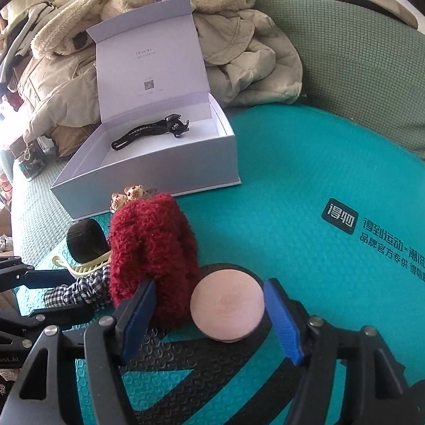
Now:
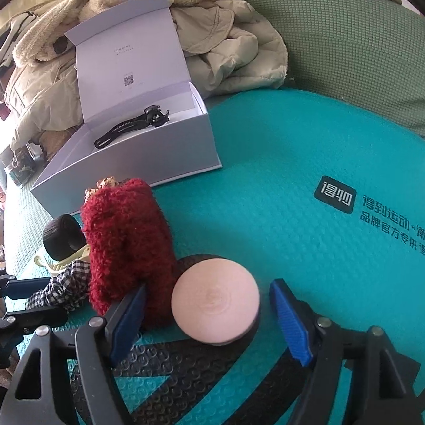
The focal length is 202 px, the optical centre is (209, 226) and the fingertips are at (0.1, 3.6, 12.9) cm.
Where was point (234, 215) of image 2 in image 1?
[250, 230]
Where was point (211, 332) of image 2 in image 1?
[224, 330]
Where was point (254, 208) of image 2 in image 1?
[268, 224]
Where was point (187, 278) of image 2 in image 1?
[205, 284]
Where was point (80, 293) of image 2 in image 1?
[107, 297]
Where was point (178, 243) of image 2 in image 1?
[199, 253]
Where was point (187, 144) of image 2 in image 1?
[212, 161]
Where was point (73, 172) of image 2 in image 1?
[98, 175]
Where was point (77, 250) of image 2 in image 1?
[101, 254]
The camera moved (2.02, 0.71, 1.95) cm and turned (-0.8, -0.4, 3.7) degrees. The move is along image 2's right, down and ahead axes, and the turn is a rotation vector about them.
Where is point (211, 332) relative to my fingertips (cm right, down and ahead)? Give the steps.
Same point in image 1: (224, 330)
Lens distortion: too large to triangulate
Depth ≈ 9.6 cm
Right of the camera ≈ 0.1 cm
Down from the camera ≈ 5.6 cm
From the fingertips = (right, down, depth) − fingertips = (0.1, 5.6, 9.6) − (0.1, 3.6, 12.9) = (0.0, 2.0, -3.3) cm
Would the fingertips close on that exact spot? maybe
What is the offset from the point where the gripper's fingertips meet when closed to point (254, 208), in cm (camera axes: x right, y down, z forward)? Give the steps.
Same point in image 1: (268, 224)
Lens distortion: too large to triangulate
Depth ≈ 16.4 cm
Right of the camera = (x − centre x) × depth / focal length = (254 − 209) × 16.4 / 202 = 3.7 cm
Down from the camera = (y − centre y) × depth / focal length = (208 − 226) × 16.4 / 202 = -1.5 cm
From the fingertips = (right, down, depth) − fingertips = (3.7, -1.5, 16.4) − (0.1, 3.6, 12.9) = (3.6, -5.1, 3.5) cm
Would the fingertips close on that exact spot? no
